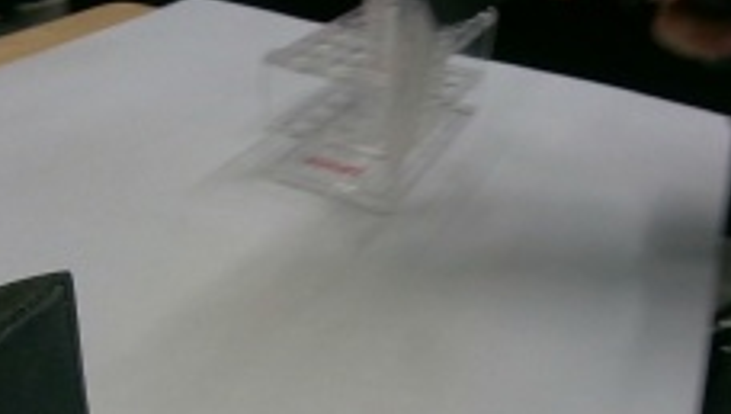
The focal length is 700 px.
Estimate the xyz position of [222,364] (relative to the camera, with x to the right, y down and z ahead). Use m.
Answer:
(-0.057, 0.063, 0.274)

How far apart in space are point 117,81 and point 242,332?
0.960 feet

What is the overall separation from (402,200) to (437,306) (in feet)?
0.312

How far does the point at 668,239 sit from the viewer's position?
0.375m

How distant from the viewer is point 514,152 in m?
0.456

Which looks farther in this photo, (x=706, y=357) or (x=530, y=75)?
(x=530, y=75)

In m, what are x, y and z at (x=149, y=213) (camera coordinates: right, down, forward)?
(-0.113, 0.004, 0.365)

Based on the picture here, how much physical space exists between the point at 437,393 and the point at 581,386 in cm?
5.9

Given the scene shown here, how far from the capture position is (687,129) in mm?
503

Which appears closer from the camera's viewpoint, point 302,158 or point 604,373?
point 604,373

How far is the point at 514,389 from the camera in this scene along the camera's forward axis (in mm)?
271

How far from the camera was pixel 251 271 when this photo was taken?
329 mm

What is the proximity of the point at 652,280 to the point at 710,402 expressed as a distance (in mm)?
67

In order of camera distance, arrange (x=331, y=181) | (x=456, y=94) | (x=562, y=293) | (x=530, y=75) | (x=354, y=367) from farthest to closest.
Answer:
1. (x=530, y=75)
2. (x=456, y=94)
3. (x=331, y=181)
4. (x=562, y=293)
5. (x=354, y=367)

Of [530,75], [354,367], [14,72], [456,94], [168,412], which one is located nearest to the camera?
[168,412]

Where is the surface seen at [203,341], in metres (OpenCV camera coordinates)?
(-0.067, 0.056, 0.285)

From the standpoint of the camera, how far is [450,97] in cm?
45.1

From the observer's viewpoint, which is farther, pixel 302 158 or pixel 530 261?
pixel 302 158

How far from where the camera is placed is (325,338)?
0.291 m

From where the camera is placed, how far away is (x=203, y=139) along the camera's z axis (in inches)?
17.50

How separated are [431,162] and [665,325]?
177mm

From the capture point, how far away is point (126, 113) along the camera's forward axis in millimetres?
466

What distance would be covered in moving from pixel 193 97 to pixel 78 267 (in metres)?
0.205
